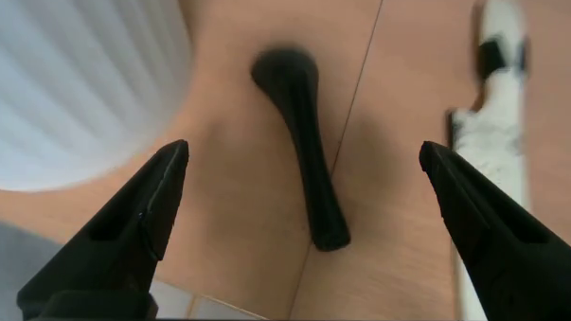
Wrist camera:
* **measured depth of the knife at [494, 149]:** 21.5cm
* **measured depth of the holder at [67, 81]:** 13.2cm
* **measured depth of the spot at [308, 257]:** 19.4cm
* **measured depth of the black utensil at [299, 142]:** 20.8cm
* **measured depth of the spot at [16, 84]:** 11.6cm
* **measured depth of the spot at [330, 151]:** 22.5cm
